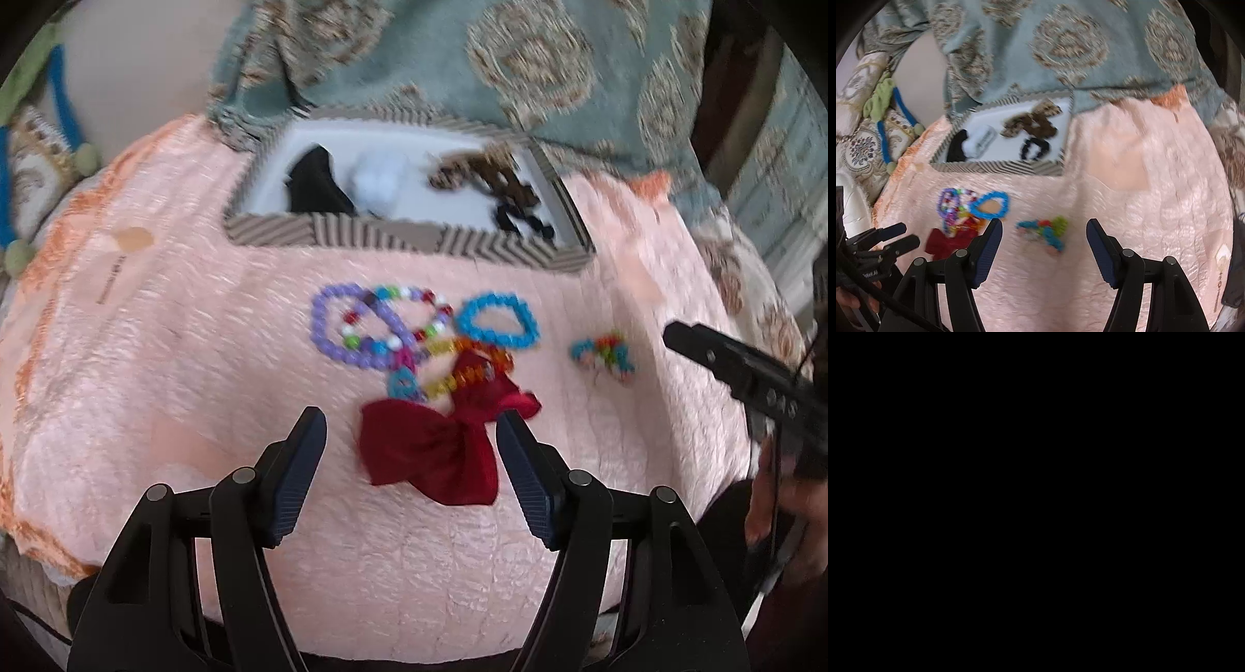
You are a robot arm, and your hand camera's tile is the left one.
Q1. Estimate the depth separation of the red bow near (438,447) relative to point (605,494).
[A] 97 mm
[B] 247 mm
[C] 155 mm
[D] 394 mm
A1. [A]

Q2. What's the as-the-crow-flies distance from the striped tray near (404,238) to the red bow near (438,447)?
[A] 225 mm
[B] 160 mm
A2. [B]

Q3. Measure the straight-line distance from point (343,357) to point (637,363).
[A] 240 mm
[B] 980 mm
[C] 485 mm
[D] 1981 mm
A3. [A]

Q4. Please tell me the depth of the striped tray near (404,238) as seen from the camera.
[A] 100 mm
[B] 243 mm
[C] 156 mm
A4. [B]

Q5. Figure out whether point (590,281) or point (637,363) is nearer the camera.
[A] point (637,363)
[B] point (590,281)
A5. [A]

